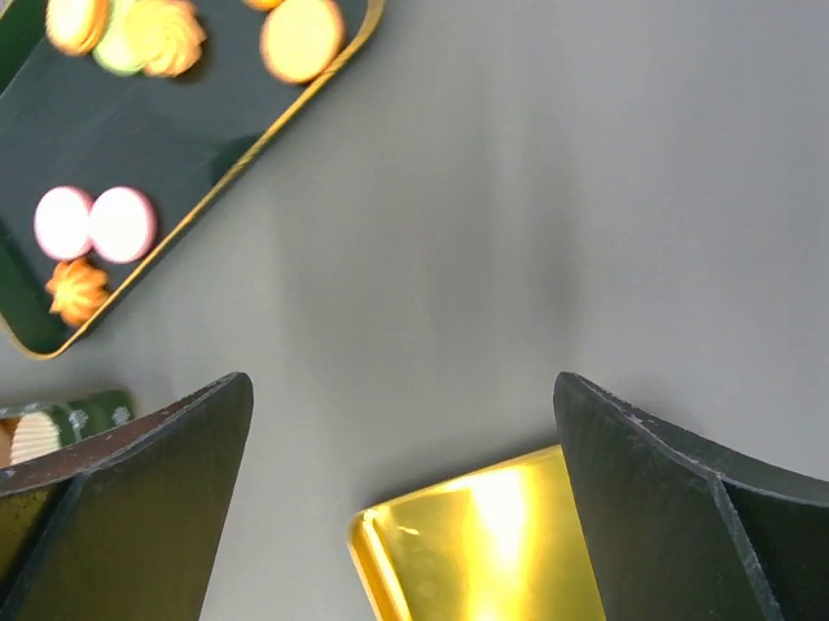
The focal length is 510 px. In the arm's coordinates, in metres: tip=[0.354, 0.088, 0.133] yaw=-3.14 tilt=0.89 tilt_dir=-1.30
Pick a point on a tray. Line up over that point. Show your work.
Tray: at (93, 130)
Going straight down, the gripper lands at: (473, 349)
Offset right in the image ≈ -0.241 m
Offset up in the image ≈ 0.130 m
Image right, in the arm's axes = (cos(yaw), sin(yaw)) = (cos(-3.14), sin(-3.14)) = (-1.000, -0.002)
Image up, in the arm's axes = (-sin(yaw), cos(yaw)) = (0.002, -1.000)
Move = offset right × image right + offset up × image up = -0.241 × (-1.000, -0.002) + 0.130 × (0.002, -1.000) = (0.241, -0.130) m
New position = tip + move = (0.354, 0.088) + (0.241, -0.130) = (0.595, -0.042) m
Length of the move = √(0.241² + (-0.130)²) = 0.274 m
Lined up already (within 0.02 m)? 0.274 ≥ 0.02, so no
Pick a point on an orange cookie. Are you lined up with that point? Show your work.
Orange cookie: at (303, 31)
Going straight down, the gripper lands at: (473, 349)
Offset right in the image ≈ -0.087 m
Offset up in the image ≈ 0.163 m
Image right, in the arm's axes = (cos(yaw), sin(yaw)) = (cos(-3.14), sin(-3.14)) = (-1.000, -0.002)
Image up, in the arm's axes = (-sin(yaw), cos(yaw)) = (0.002, -1.000)
Move = offset right × image right + offset up × image up = -0.087 × (-1.000, -0.002) + 0.163 × (0.002, -1.000) = (0.087, -0.163) m
New position = tip + move = (0.354, 0.088) + (0.087, -0.163) = (0.441, -0.075) m
Length of the move = √(0.087² + (-0.163)²) = 0.185 m
Lined up (within 0.02 m)? 0.185 ≥ 0.02, so no
